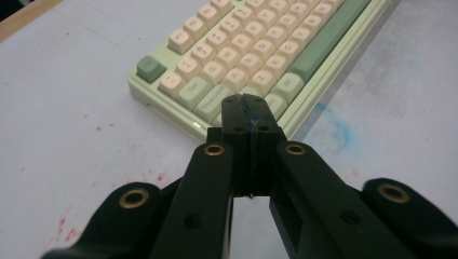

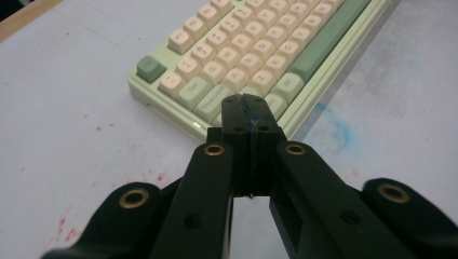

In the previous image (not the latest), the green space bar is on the right.
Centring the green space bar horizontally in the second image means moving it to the left.
